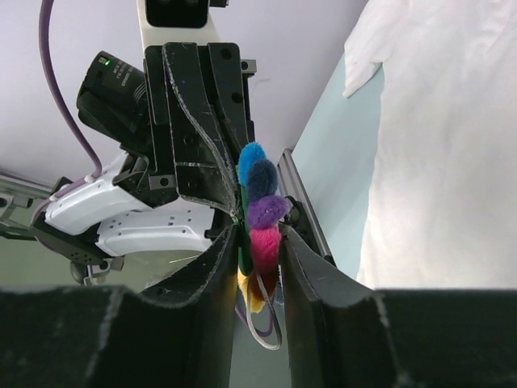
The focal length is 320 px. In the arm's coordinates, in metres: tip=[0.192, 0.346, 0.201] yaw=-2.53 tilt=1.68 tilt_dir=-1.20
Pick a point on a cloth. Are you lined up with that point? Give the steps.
Cloth: at (440, 229)
Where the gripper would land, going straight down: (259, 231)
Offset right in the picture ≈ -0.009 m, after correcting for the viewing angle (in raw pixels, the point is right of the landing spot)
Offset up in the picture ≈ 0.094 m
Picture right, in the arm's axes = (cos(yaw), sin(yaw)) = (cos(-2.53), sin(-2.53)) = (-0.819, -0.574)
Picture up, in the arm's axes = (-sin(yaw), cos(yaw)) = (0.574, -0.819)
Move = offset right × picture right + offset up × picture up = -0.009 × (-0.819, -0.574) + 0.094 × (0.574, -0.819) = (0.061, -0.072) m
Goal = tip + move = (0.192, 0.346) + (0.061, -0.072) = (0.253, 0.274) m
Length of the move = √(0.061² + (-0.072)²) = 0.094 m
Lined up (within 0.02 m)? 0.094 ≥ 0.02, so no
